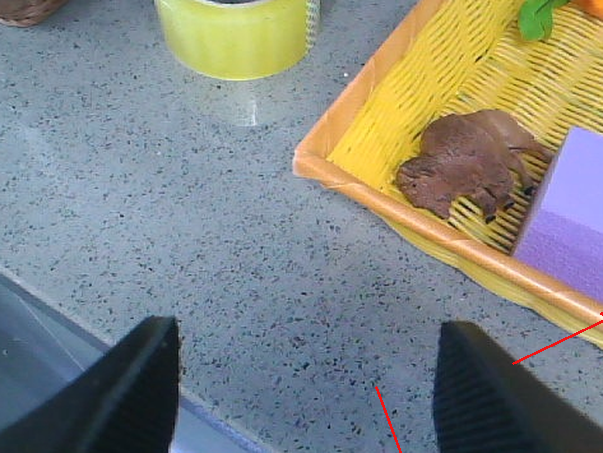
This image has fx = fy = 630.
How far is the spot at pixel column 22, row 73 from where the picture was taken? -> Around 0.408 m.
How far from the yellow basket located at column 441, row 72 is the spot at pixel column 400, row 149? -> Around 0.057 m.
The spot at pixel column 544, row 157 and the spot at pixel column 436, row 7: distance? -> Around 0.107 m.
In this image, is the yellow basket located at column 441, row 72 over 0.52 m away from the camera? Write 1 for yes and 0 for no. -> 0
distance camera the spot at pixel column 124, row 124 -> Around 0.391 m.
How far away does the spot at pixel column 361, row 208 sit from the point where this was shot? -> Around 0.361 m.
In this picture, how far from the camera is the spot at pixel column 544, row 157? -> Around 0.363 m.
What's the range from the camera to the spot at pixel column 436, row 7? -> Around 0.341 m.
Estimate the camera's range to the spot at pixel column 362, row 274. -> Around 0.339 m.
